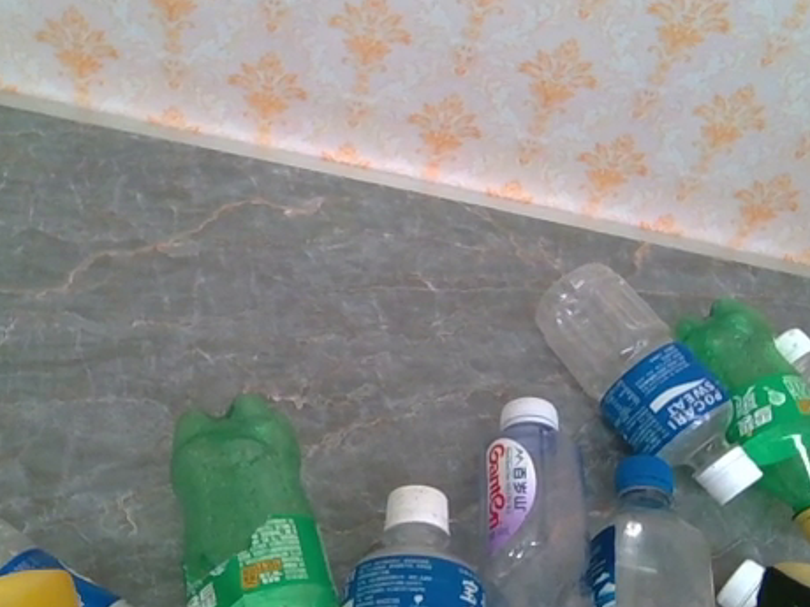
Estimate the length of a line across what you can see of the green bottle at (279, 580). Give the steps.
True size ≈ 5.9 cm
Edge pixels: (187, 592), (330, 574)
Size in pixels = sqrt((330 - 187)^2 + (592 - 574)^2) = 144 px
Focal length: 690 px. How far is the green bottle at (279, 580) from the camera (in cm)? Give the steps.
Distance from the camera = focal length * true size / size in pixels = 690 * 5.9 / 144 = 28.3 cm
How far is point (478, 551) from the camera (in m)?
0.35
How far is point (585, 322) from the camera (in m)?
0.42
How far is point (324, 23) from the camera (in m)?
0.50
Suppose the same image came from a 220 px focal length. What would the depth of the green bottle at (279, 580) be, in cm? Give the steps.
Distance from the camera = focal length * true size / size in pixels = 220 * 5.9 / 144 = 9.0 cm
